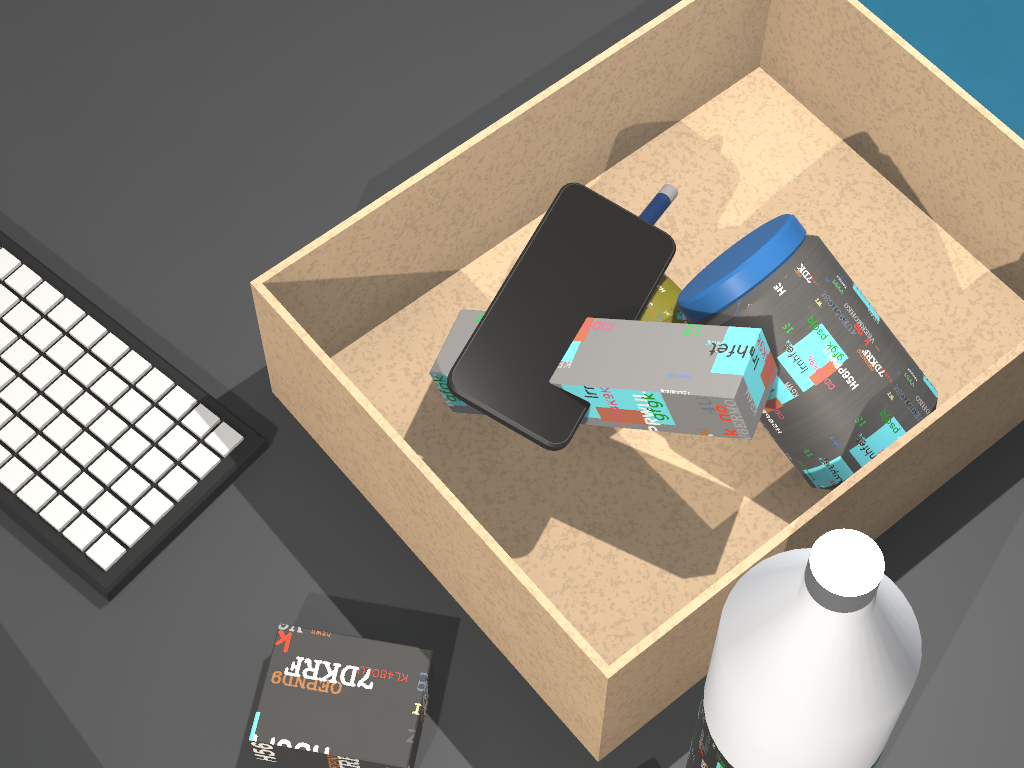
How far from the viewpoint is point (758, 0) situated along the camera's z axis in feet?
4.092

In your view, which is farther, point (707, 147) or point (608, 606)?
point (707, 147)

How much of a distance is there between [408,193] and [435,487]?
0.627 feet

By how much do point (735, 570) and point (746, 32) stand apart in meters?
0.416

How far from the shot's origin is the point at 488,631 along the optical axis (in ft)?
3.625

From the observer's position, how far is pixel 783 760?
87.3 centimetres

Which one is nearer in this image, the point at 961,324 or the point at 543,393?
the point at 543,393

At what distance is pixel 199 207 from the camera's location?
4.134ft

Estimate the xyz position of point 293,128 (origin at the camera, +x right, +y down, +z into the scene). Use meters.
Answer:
(-0.142, -0.166, 1.292)

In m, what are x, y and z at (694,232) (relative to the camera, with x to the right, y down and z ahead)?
(0.115, -0.095, 1.248)

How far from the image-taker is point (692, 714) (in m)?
1.090

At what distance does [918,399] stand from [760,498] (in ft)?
0.377

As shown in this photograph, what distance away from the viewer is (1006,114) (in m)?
2.204

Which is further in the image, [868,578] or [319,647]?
[319,647]

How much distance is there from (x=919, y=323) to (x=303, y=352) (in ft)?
1.269

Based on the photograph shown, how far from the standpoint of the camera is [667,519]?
3.762ft

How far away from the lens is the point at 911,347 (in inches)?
47.47
